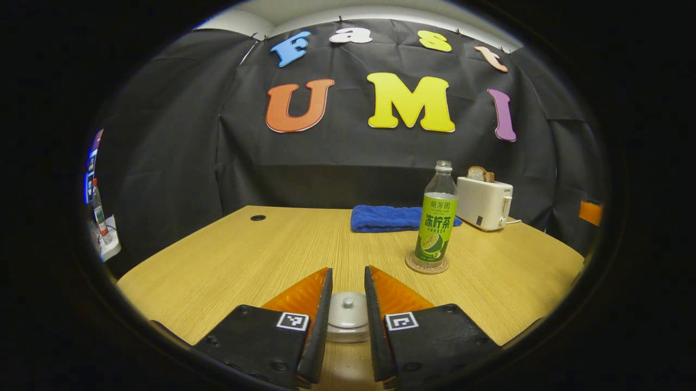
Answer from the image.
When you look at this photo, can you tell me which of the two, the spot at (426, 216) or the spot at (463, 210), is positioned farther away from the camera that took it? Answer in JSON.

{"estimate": "spot at (463, 210)"}

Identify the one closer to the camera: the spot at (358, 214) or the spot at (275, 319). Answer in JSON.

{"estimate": "spot at (275, 319)"}

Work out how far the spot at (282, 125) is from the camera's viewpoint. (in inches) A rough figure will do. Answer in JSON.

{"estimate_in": 25}

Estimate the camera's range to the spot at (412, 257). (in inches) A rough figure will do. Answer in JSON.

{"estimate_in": 12}

